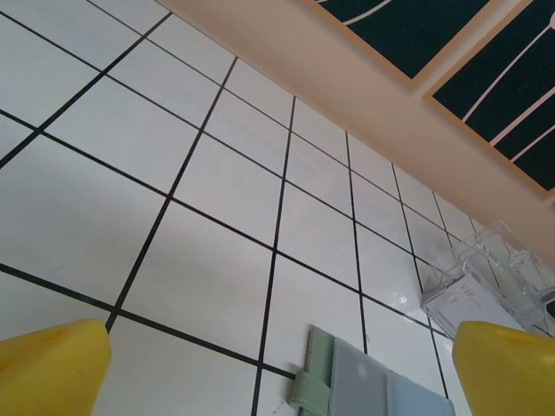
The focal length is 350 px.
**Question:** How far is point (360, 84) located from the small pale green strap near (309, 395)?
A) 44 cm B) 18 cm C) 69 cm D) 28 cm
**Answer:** A) 44 cm

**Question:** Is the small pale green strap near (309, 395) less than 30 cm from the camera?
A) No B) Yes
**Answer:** B) Yes

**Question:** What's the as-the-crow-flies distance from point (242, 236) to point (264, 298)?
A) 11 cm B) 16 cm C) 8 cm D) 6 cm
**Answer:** D) 6 cm

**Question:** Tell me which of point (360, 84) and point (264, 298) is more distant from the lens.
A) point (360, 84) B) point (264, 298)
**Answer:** A) point (360, 84)

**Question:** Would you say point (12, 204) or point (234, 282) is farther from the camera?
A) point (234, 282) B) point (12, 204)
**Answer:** A) point (234, 282)

